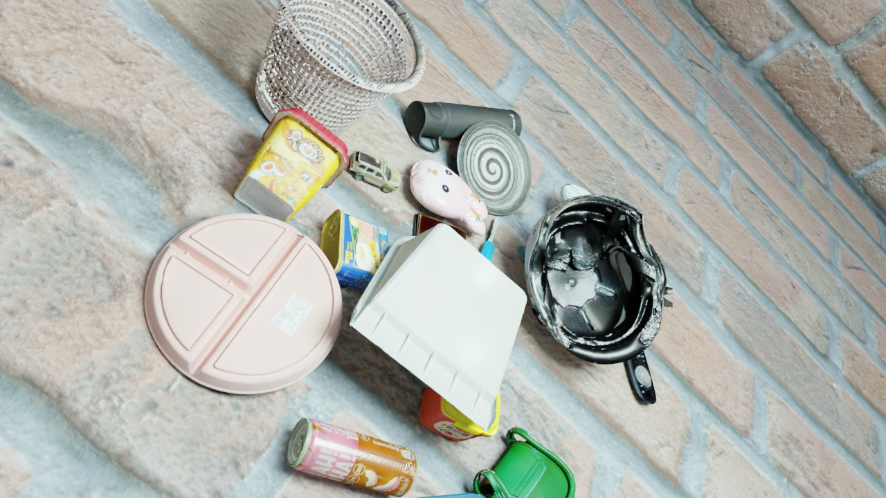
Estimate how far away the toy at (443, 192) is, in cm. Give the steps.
Edge pixels: (409, 171), (487, 226)
Actual size parallel to the image plane ≈ 15.9 cm
Size in pixels = sqrt((487 - 409)^2 + (226 - 171)^2) = 95 px
Focal length ≈ 640 px
Depth = focal length * actual size / size in pixels = 640 * 15.9 / 95 = 107.1 cm
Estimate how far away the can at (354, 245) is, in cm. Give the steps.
Edge pixels: (368, 222), (342, 286)
Actual size parallel to the image plane ≈ 9.7 cm
Size in pixels = sqrt((368 - 342)^2 + (286 - 222)^2) = 69 px
Depth = focal length * actual size / size in pixels = 640 * 9.7 / 69 = 90.0 cm
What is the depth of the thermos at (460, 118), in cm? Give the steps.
Edge pixels: (404, 124), (521, 130)
Actual size parallel to the image plane ≈ 21.9 cm
Size in pixels = sqrt((521 - 404)^2 + (130 - 124)^2) = 117 px
Depth = focal length * actual size / size in pixels = 640 * 21.9 / 117 = 119.8 cm
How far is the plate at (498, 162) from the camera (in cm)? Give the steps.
Edge pixels: (494, 120), (494, 215)
Actual size parallel to the image plane ≈ 17.6 cm
Size in pixels = 215 - 120 = 95 px
Depth = focal length * actual size / size in pixels = 640 * 17.6 / 95 = 118.6 cm
